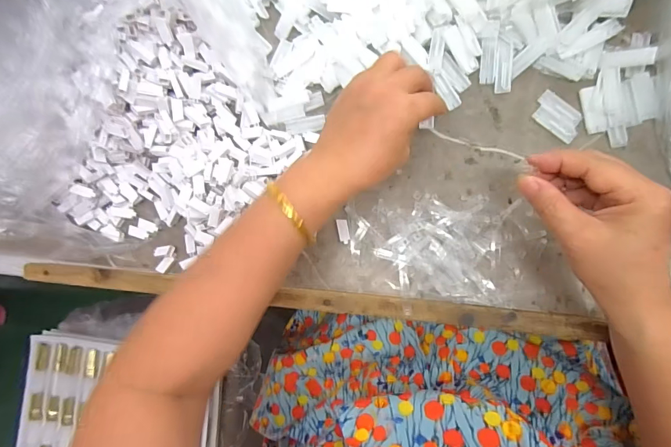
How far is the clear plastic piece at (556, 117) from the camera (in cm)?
34.9
